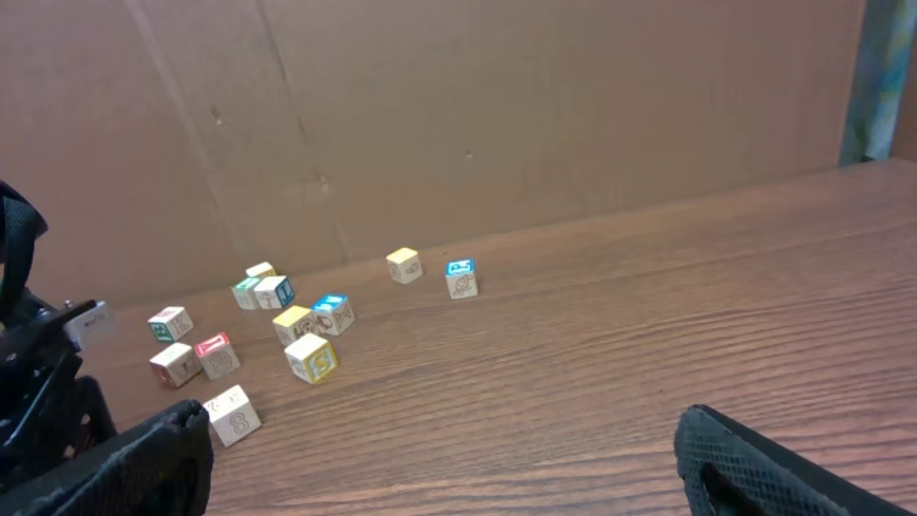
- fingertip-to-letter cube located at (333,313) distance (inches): 15.7
